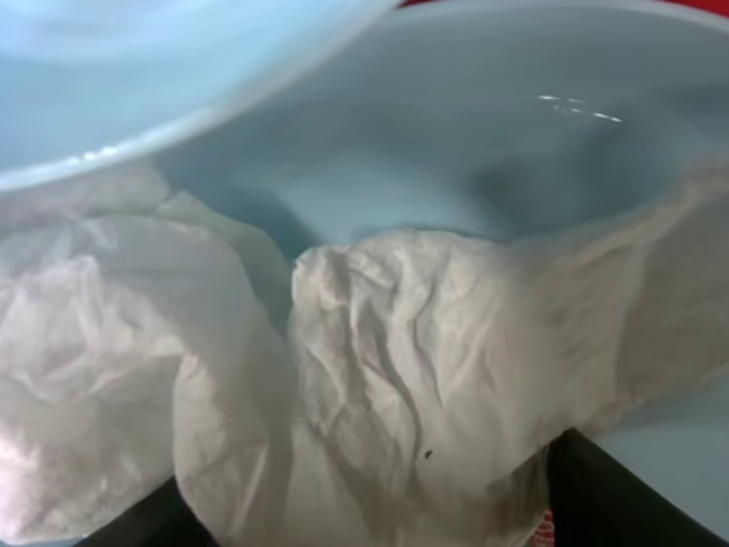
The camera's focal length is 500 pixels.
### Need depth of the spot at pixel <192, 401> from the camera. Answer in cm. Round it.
8 cm

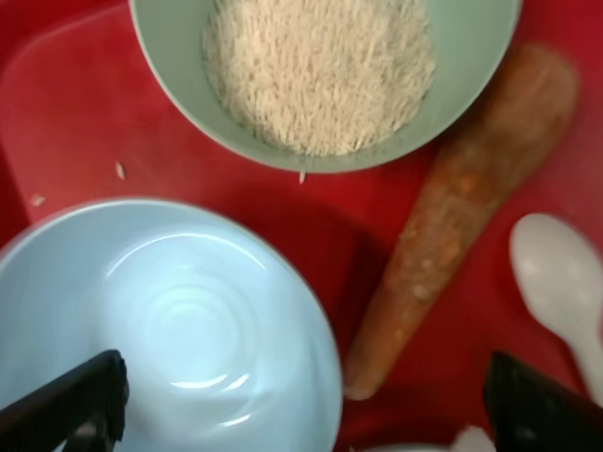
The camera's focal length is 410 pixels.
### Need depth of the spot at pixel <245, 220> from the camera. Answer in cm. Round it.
17 cm

